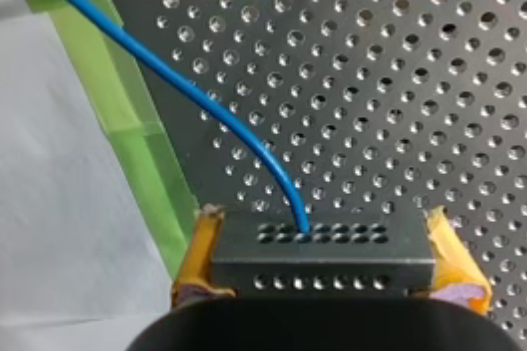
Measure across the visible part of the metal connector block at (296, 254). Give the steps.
Physical size ≈ 3.9 cm
Edge pixels: (214, 256), (429, 253)
Apparent size = √((429 - 214)² + (256 - 253)²) = 215 px
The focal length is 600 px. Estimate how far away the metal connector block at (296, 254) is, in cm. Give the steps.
Depth = focal length × physical size / apparent size = 600 × 3.9 / 215 = 10.9 cm
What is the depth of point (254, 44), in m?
0.339
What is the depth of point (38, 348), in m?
0.525
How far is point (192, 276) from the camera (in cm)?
11.2
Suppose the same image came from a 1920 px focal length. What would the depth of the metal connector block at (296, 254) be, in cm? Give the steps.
Depth = focal length × physical size / apparent size = 1920 × 3.9 / 215 = 34.8 cm
